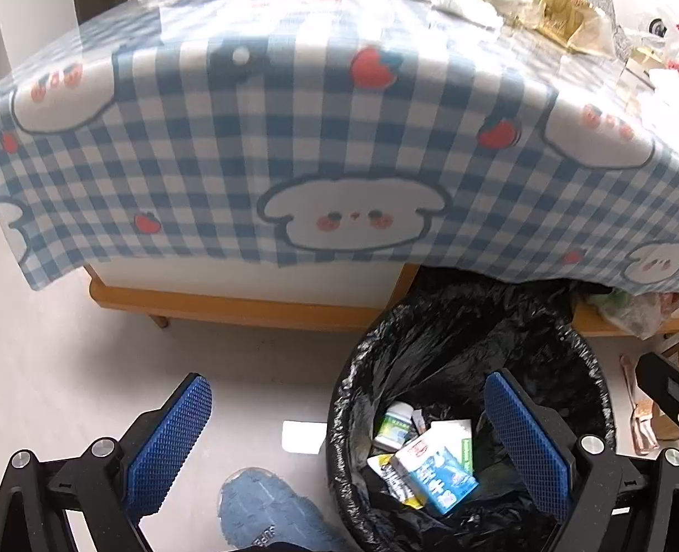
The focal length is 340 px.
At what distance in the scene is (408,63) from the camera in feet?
0.456

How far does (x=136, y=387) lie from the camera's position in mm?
464

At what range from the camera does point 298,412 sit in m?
0.478

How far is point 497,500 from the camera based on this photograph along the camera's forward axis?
0.984 ft

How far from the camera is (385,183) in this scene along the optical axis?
20.3 centimetres

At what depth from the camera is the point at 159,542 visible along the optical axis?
13.14 inches

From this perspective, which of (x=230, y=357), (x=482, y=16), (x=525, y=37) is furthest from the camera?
(x=230, y=357)

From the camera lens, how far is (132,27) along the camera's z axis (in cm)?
17.1

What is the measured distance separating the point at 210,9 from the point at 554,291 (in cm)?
47.6

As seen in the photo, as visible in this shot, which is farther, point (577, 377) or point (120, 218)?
point (577, 377)

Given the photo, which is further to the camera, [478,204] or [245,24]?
[478,204]

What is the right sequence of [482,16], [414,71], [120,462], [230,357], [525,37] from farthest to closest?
[230,357]
[525,37]
[482,16]
[414,71]
[120,462]

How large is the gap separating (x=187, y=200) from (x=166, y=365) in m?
0.385

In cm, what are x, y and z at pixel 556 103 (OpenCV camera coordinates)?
(12.0, -9.7, 14.4)

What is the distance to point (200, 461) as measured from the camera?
0.419m

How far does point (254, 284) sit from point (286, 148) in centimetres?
20.6

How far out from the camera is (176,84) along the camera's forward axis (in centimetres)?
14.3

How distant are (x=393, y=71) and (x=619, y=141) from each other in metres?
0.154

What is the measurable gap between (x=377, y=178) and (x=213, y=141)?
100 mm

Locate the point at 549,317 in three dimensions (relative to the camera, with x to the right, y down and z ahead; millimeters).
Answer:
(208, 40, 291)

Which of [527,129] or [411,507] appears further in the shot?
[411,507]

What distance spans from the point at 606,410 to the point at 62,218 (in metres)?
0.529

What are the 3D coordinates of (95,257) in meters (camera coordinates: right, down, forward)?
(-0.229, -0.019, 0.261)
